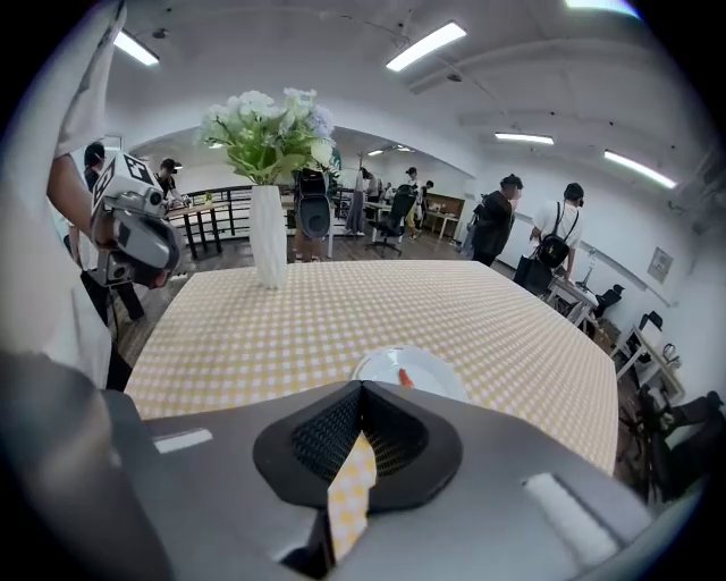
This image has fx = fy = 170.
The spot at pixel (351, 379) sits 19.9 cm from the camera.
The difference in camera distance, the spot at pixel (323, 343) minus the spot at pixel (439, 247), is -381.8 cm.
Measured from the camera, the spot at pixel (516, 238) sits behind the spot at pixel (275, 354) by 306.4 cm.
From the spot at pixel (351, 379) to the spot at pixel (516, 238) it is 508.6 cm.
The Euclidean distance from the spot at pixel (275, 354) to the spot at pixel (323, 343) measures 7.2 cm.
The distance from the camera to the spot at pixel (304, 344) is 24.1 cm.
